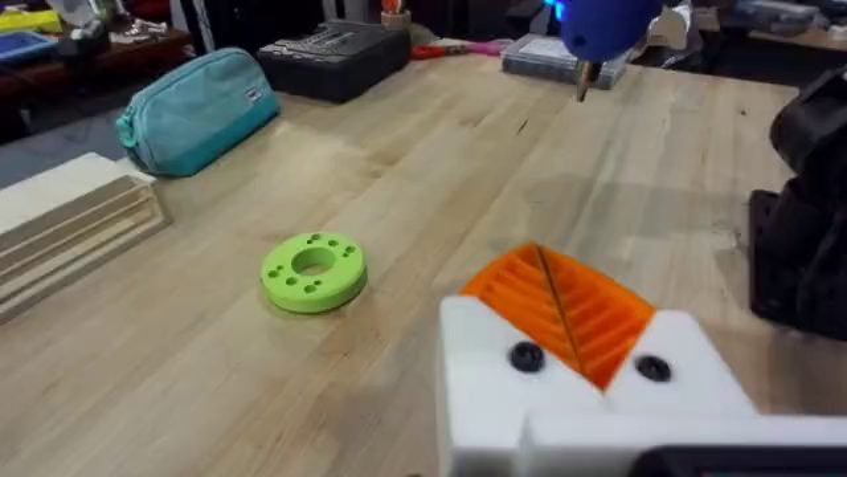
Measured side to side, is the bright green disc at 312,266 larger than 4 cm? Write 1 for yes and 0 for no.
1
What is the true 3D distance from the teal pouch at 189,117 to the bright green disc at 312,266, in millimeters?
approximately 280 mm
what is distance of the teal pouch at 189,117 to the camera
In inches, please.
approximately 22.5 in
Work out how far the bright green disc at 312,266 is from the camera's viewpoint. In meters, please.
approximately 0.436 m
